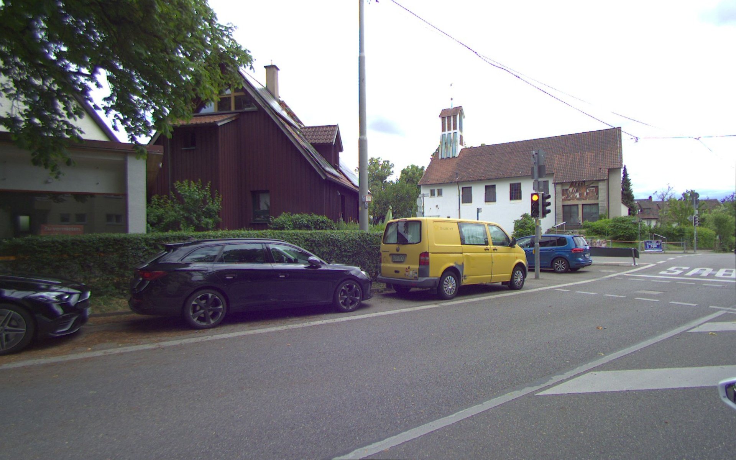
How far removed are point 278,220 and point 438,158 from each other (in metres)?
48.0

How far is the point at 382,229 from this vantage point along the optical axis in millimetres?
10032

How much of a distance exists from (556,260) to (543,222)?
34652 millimetres

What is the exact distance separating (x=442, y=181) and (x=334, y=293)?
49481mm

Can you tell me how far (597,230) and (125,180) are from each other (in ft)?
131

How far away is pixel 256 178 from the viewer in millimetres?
16486

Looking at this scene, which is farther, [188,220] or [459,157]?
[459,157]

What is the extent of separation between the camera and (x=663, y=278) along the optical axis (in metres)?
12.4

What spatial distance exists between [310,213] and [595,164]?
41169 millimetres

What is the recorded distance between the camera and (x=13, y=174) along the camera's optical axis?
1087 cm

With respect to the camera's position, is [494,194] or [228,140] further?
[494,194]

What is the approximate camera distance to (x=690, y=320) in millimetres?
6549

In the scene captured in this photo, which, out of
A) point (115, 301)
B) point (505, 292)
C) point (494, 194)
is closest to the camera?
point (115, 301)

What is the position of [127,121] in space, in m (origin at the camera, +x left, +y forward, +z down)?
(4.98, 7.71, -2.19)

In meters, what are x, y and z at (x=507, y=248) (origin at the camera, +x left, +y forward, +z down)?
(-3.92, 10.83, 0.44)

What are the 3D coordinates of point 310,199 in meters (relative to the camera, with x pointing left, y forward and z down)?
(2.57, 16.07, -1.37)

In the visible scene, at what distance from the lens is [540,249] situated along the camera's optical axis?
1652cm

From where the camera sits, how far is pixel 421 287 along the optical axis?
1071 cm

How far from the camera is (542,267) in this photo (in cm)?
1700

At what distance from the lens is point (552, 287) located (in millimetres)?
10512

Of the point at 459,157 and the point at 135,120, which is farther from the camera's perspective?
the point at 459,157

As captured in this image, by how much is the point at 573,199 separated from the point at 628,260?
28.3 m

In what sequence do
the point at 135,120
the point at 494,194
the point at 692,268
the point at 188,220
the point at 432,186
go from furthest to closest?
the point at 432,186 > the point at 494,194 > the point at 692,268 > the point at 188,220 > the point at 135,120
